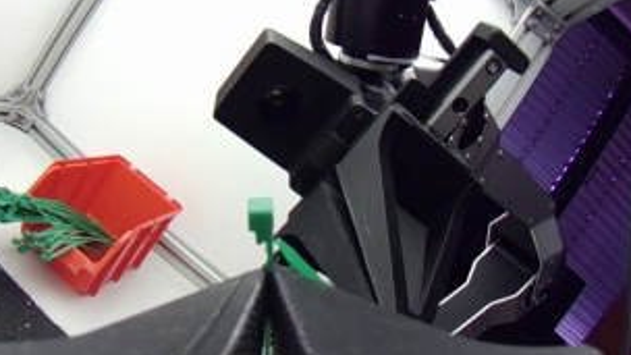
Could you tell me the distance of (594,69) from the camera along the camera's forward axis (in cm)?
241.4

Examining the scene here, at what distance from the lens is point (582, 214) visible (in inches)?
93.12

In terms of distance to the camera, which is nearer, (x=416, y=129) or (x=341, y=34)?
(x=416, y=129)

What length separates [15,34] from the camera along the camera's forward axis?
2.348 feet

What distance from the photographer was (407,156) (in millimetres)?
166

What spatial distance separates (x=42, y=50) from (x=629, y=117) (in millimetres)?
2801

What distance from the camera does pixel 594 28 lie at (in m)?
2.390

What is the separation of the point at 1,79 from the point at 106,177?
1.105ft

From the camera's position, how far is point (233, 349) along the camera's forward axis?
0.194 ft

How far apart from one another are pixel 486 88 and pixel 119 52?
2.692 ft

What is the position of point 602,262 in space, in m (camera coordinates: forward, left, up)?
(2.366, -1.695, -0.511)

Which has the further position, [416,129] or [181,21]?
[181,21]

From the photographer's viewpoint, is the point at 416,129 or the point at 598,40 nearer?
the point at 416,129

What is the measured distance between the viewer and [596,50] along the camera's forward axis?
240.1 cm

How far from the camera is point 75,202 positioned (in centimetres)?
64.8

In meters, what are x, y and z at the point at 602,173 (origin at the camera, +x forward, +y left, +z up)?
(2.332, -1.648, 0.004)

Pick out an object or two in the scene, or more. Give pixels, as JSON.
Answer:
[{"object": "cable tie", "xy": [262, 216]}]

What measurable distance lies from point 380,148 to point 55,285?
21.00 inches
